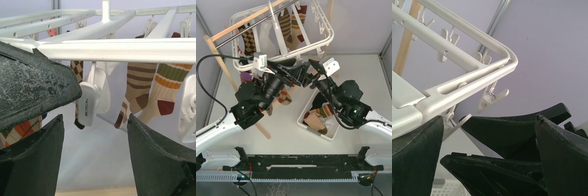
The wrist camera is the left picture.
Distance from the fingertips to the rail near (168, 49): 0.08 meters.
